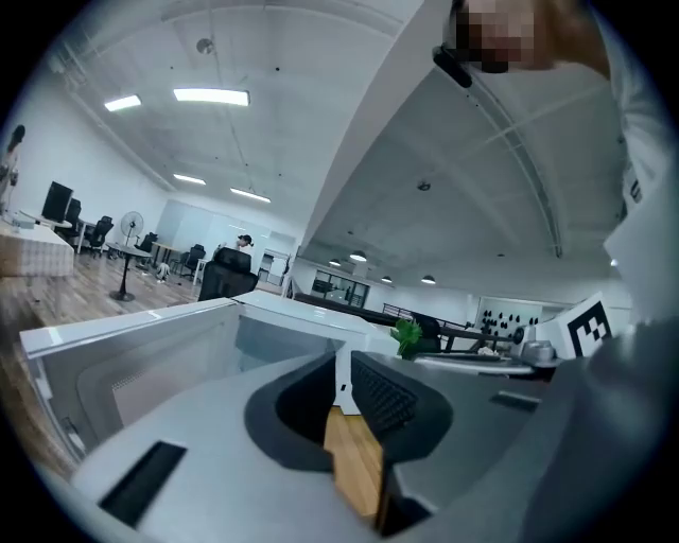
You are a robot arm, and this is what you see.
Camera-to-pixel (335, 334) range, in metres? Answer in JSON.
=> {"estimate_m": 0.370}
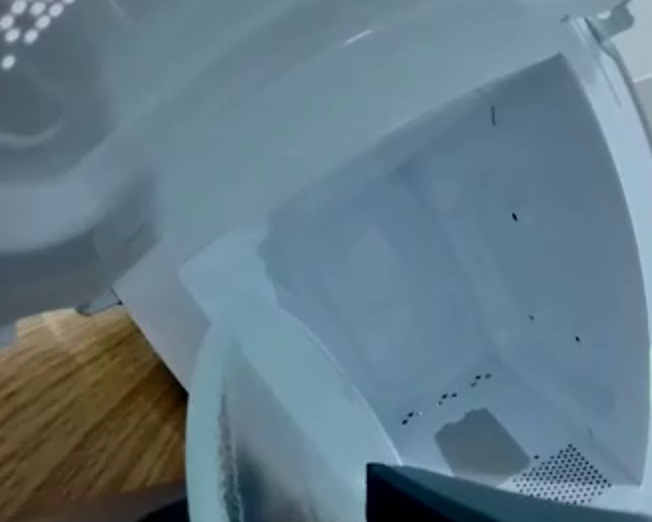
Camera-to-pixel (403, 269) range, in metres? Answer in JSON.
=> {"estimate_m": 0.343}
